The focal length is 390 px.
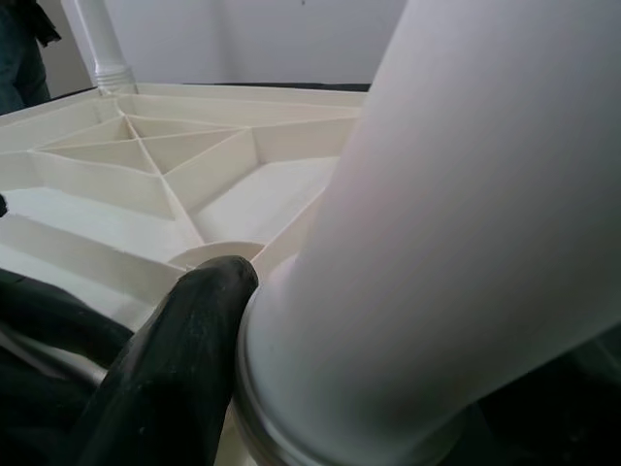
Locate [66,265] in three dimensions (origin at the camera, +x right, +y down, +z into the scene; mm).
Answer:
(-130, 21, 212)

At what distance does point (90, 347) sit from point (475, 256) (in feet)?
0.46

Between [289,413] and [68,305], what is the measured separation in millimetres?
116

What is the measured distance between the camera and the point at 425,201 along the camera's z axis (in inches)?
2.15

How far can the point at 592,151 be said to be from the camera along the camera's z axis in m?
0.04

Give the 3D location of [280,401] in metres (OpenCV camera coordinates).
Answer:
(-0.004, 0.028, 0.063)

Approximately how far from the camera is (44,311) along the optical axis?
138mm

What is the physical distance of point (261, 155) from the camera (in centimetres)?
34.3

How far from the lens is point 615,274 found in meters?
0.05

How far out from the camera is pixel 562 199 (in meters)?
0.05

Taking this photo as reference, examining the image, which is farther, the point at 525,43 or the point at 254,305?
the point at 254,305

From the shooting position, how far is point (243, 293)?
75 mm

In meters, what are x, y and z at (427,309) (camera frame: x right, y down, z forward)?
(0.018, 0.013, 0.059)

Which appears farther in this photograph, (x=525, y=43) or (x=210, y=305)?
(x=210, y=305)

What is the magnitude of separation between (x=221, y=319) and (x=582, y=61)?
6.0 cm

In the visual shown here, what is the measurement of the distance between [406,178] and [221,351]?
3.9 centimetres

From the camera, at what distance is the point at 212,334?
2.47 inches

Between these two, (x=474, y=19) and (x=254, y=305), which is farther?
(x=254, y=305)

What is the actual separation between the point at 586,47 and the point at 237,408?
0.07 meters

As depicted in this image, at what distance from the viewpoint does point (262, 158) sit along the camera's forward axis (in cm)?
34.4
